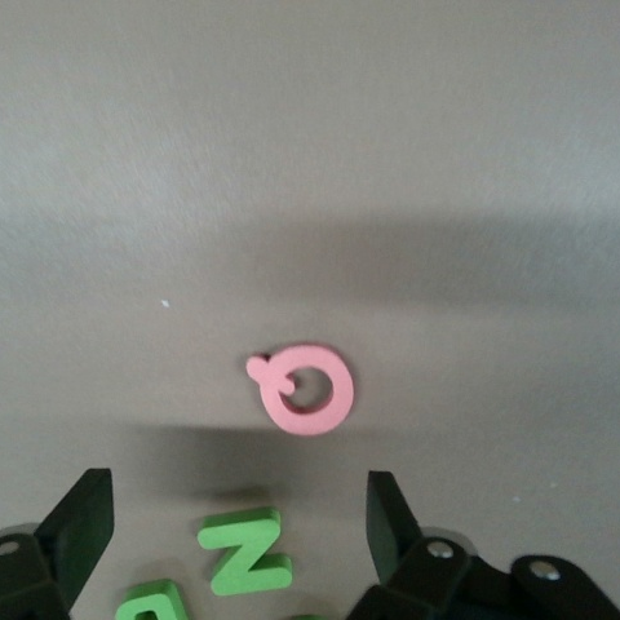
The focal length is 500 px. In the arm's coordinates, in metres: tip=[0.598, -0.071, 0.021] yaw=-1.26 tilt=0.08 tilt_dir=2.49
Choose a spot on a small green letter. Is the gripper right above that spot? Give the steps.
Small green letter: pixel (158, 597)
Spot straight below the gripper: (248, 469)
Error right in the image: about -0.036 m
Error up in the image: about -0.051 m
Image right, in the arm's axes = (cos(yaw), sin(yaw)) = (cos(-1.26), sin(-1.26)) = (0.306, -0.952)
Image up, in the arm's axes = (-sin(yaw), cos(yaw)) = (0.952, 0.306)
Move = error right * image right + error up * image up = -0.036 * (0.306, -0.952) + (-0.051) * (0.952, 0.306) = (-0.060, 0.019) m
New position = tip + move = (0.598, -0.071) + (-0.060, 0.019) = (0.538, -0.052) m
Length of the move = sqrt((-0.060)^2 + 0.019^2) = 0.063 m
Lined up (within 0.02 m)? 0.063 >= 0.02, so no
